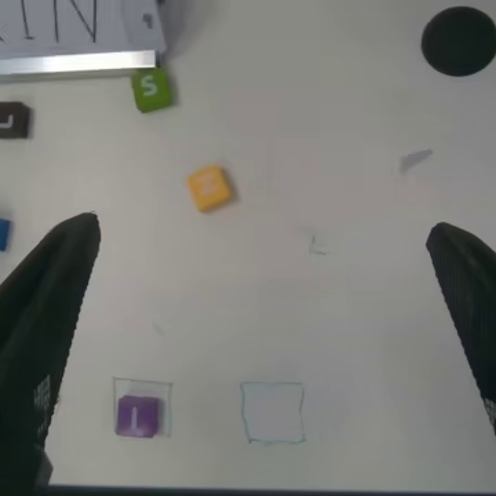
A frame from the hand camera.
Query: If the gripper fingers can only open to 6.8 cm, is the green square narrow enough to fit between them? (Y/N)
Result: Y
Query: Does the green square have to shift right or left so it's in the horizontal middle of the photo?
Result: right
